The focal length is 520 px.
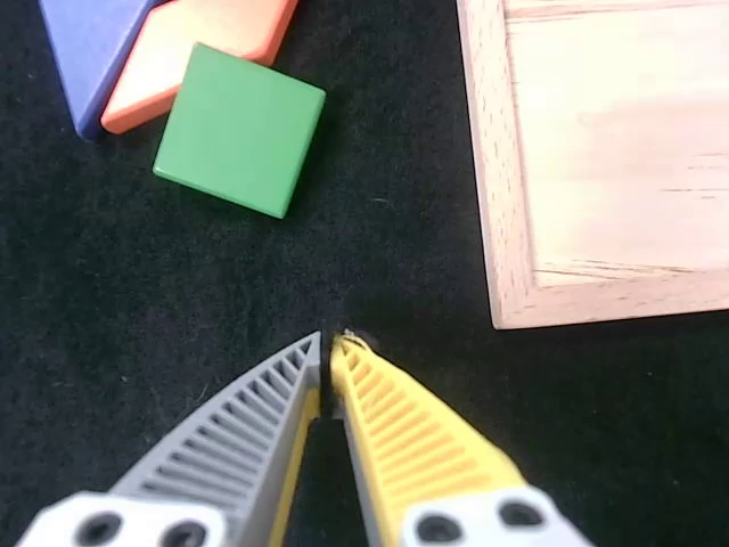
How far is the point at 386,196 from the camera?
14.3 cm

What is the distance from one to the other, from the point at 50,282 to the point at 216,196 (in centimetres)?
5.1

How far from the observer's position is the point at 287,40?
0.147 m

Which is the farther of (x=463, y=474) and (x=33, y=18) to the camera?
(x=33, y=18)

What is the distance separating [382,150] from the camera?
145 millimetres

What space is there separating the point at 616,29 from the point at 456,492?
0.132m

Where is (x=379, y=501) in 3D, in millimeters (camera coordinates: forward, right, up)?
(82, 4, -37)

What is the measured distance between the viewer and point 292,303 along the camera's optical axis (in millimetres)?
141

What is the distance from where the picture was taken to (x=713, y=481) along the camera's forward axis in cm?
13.5

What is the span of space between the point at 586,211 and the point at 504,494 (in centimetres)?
8.9

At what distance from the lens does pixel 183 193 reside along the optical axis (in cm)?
14.4

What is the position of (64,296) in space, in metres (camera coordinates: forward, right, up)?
(0.142, -0.079, -0.008)

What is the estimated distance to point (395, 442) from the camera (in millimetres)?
93

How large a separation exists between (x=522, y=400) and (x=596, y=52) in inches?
3.82

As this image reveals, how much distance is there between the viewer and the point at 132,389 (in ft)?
0.459

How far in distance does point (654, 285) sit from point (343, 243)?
83 millimetres

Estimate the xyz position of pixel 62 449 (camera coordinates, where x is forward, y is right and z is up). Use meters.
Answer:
(0.139, -0.078, -0.049)

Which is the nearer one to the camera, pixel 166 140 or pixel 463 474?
pixel 463 474

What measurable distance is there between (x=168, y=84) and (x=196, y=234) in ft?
0.131

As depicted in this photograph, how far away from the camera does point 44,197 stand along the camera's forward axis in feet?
0.474
